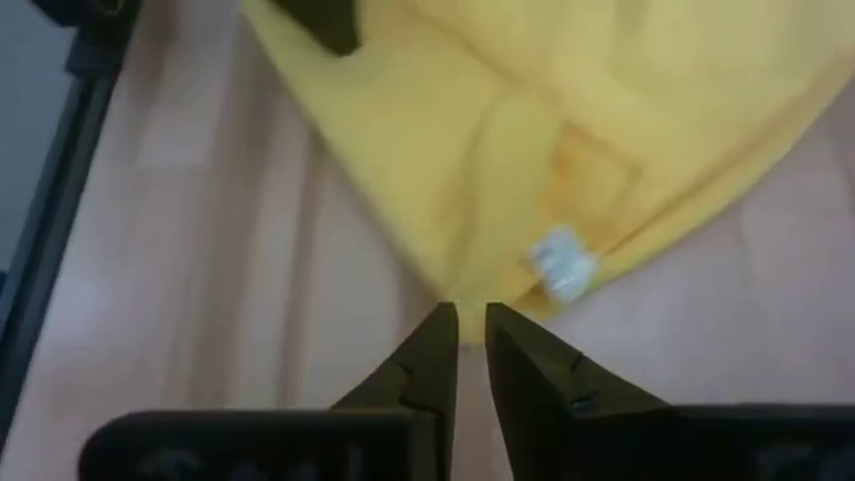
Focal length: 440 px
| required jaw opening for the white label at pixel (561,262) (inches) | 0.9 |
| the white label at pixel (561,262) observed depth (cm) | 15.6 |
